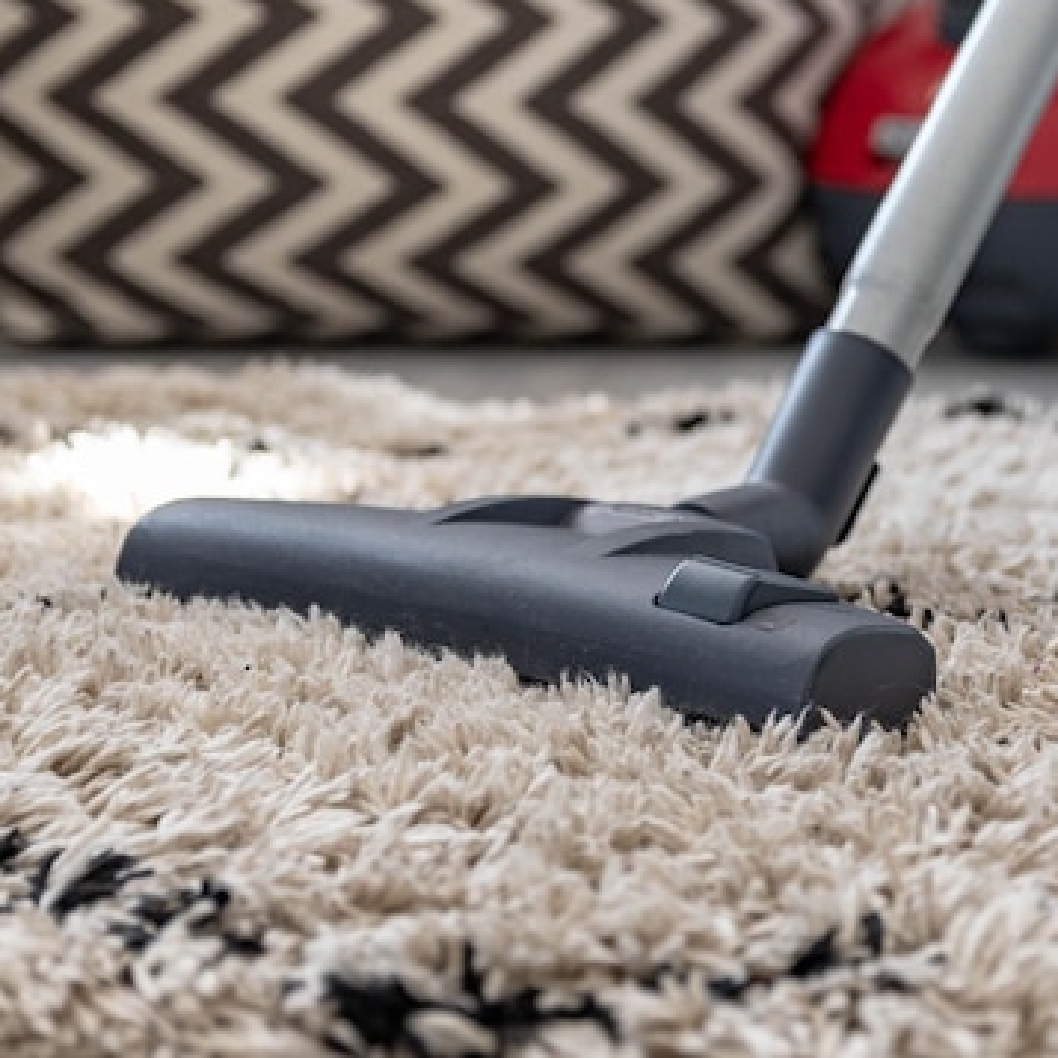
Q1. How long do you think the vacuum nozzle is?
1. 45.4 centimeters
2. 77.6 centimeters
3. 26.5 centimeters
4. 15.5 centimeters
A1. 3

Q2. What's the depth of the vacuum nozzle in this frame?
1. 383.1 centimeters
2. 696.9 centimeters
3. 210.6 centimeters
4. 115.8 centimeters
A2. 4

